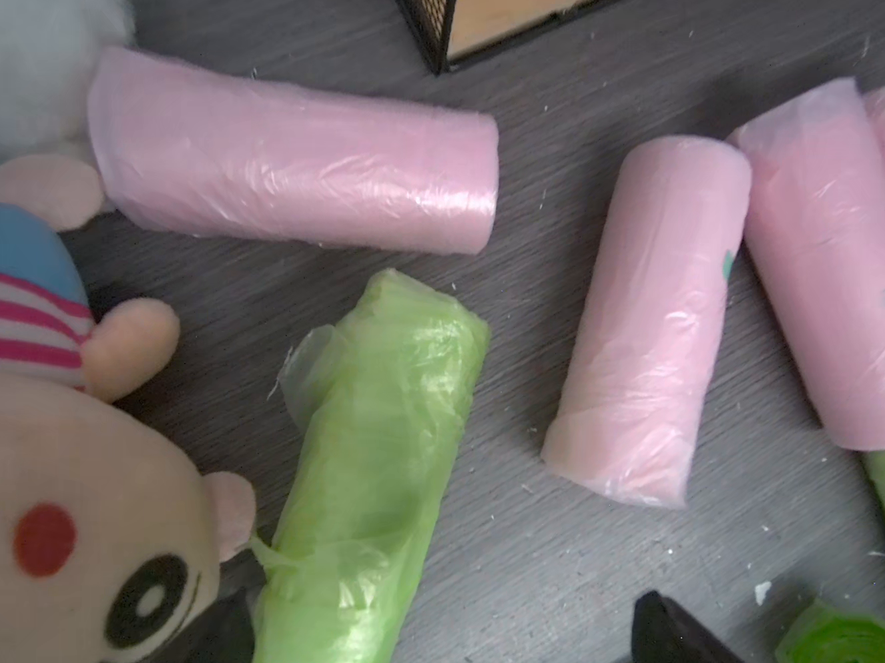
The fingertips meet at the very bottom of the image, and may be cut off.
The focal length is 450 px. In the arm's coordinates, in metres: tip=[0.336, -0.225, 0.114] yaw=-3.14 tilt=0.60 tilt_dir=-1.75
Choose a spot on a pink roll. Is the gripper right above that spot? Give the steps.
Pink roll: at (223, 156)
Going straight down, the gripper lands at: (413, 559)
Error right in the image: about -0.065 m
Error up in the image: about 0.123 m
Image right, in the arm's axes = (cos(yaw), sin(yaw)) = (cos(-3.14), sin(-3.14)) = (-1.000, -0.002)
Image up, in the arm's axes = (-sin(yaw), cos(yaw)) = (0.002, -1.000)
Move = error right * image right + error up * image up = -0.065 * (-1.000, -0.002) + 0.123 * (0.002, -1.000) = (0.065, -0.123) m
New position = tip + move = (0.336, -0.225) + (0.065, -0.123) = (0.401, -0.348) m
Distance to move = sqrt(0.065^2 + (-0.123)^2) = 0.139 m
Lined up (within 0.02 m)? 0.139 >= 0.02, so no
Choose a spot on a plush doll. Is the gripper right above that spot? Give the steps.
Plush doll: at (10, 536)
Going straight down, the gripper lands at: (413, 559)
Error right in the image: about -0.093 m
Error up in the image: about 0.016 m
Image right, in the arm's axes = (cos(yaw), sin(yaw)) = (cos(-3.14), sin(-3.14)) = (-1.000, -0.002)
Image up, in the arm's axes = (-sin(yaw), cos(yaw)) = (0.002, -1.000)
Move = error right * image right + error up * image up = -0.093 * (-1.000, -0.002) + 0.016 * (0.002, -1.000) = (0.093, -0.016) m
New position = tip + move = (0.336, -0.225) + (0.093, -0.016) = (0.429, -0.241) m
Distance to move = sqrt(0.093^2 + (-0.016)^2) = 0.094 m
Lined up (within 0.02 m)? 0.094 >= 0.02, so no
